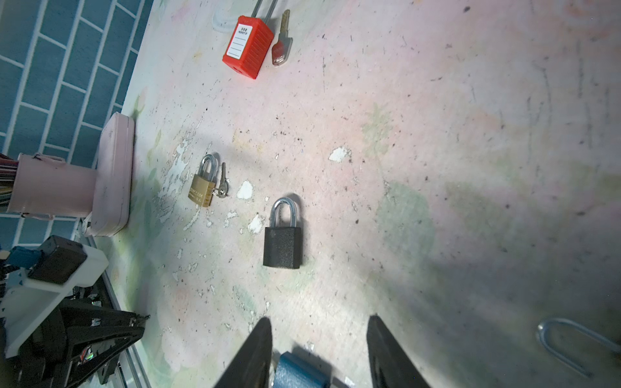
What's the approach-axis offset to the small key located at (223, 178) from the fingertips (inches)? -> ~6.2 in.
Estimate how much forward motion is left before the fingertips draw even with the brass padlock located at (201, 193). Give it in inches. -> ~6.1 in.
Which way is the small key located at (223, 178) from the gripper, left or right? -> Left.
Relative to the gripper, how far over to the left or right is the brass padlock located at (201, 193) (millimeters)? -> Left 121 mm.
